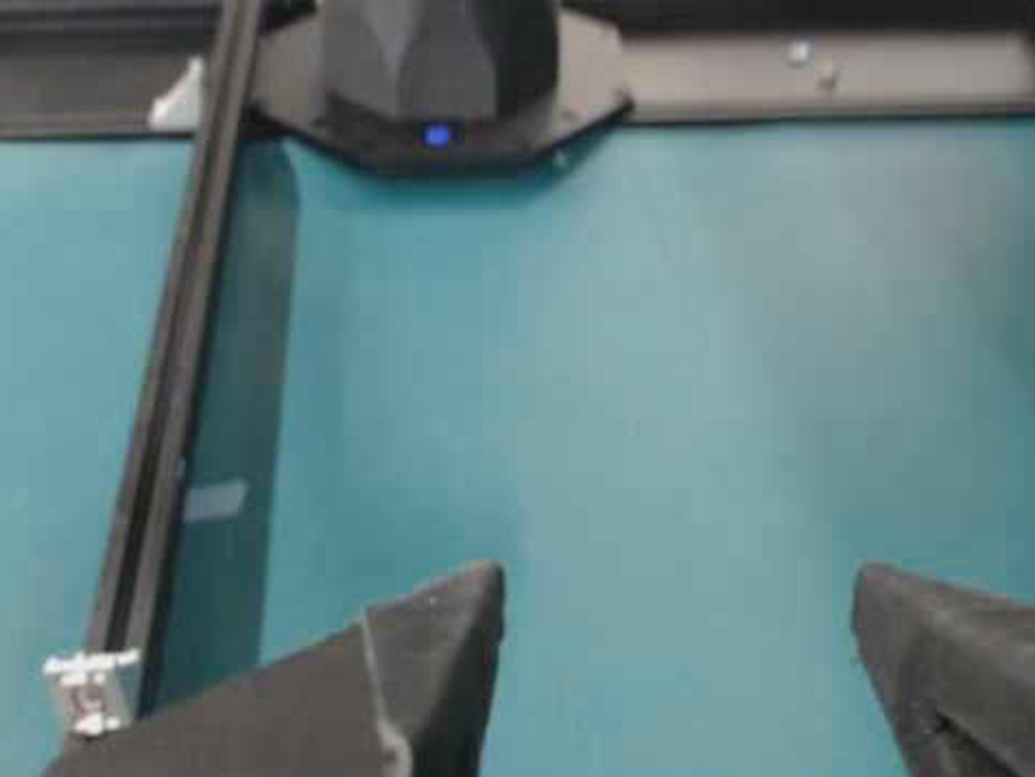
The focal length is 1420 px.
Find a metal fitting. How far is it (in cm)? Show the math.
Pixel: (92, 688)
Endpoints: (54, 695), (132, 692)
Apparent size = √((132 − 54)² + (695 − 692)²) = 78 px
Physical size ≈ 2.1 cm
Distance = focal length × physical size ÷ apparent size = 1420 × 2.1 ÷ 78 = 38.2 cm
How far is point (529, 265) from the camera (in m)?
0.664
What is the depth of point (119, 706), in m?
0.403
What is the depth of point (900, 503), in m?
0.537
